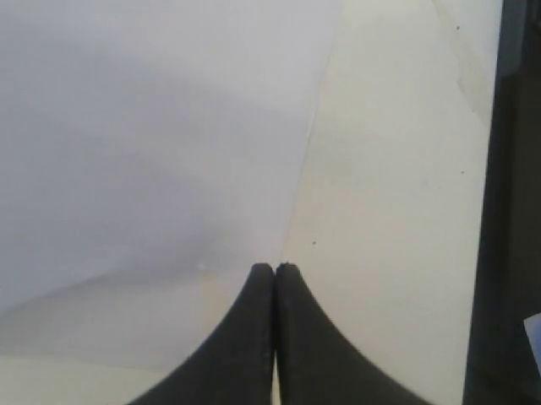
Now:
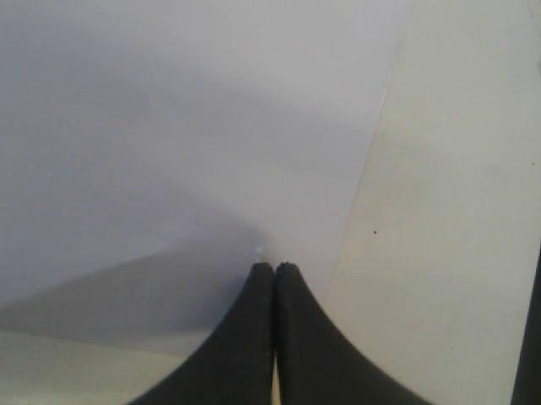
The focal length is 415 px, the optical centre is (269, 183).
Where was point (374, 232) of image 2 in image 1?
[314, 243]
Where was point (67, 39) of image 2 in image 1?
[16, 91]
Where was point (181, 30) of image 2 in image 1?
[121, 77]
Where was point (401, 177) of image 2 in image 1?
[334, 193]
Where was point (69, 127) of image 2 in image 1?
[20, 168]
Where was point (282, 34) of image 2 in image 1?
[215, 74]
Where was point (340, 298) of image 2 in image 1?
hidden
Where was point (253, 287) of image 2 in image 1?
on the gripper
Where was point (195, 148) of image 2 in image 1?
[138, 178]
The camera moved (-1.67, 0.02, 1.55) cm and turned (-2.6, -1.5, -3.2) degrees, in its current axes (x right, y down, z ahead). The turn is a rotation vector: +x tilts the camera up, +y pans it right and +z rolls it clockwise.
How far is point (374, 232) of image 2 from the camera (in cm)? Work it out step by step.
In image 1: (314, 243)
Lens distortion: small
Corrected for the turn = (314, 243) rotated by (2.6, 1.5, 3.2) degrees = (322, 227)
Parallax in x = 322 − 374 = -52 px
Pixels from centre = 322 − 269 = 53 px
Depth = (focal length × move right − pixels from centre × move ahead) / parallax = (415 × (-1.67) − 53 × 1.55) / (-52) = (-693.05 − 82.15) / (-52) = -775.2 / (-52) = 14.9 cm
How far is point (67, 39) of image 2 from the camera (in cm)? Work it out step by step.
In image 1: (16, 91)
Lens distortion: small
Corrected for the turn = (16, 91) rotated by (2.6, 1.5, 3.2) degrees = (34, 59)
Parallax in x = 34 − 67 = -33 px
Pixels from centre = 34 − 269 = -235 px
Depth = (focal length × move right − pixels from centre × move ahead) / parallax = (415 × (-1.67) − (-235) × 1.55) / (-33) = (-693.05 − (-364.25)) / (-33) = -328.8 / (-33) = 10.0 cm
